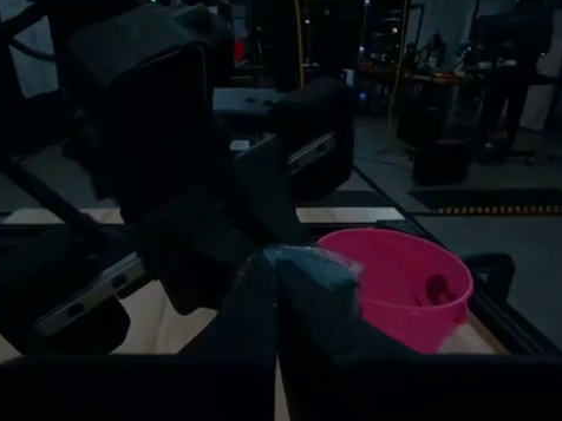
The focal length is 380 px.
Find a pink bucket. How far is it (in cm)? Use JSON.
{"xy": [415, 277], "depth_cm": 41.5}
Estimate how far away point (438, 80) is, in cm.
400.9
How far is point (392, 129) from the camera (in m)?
4.620
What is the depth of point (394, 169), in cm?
386.7
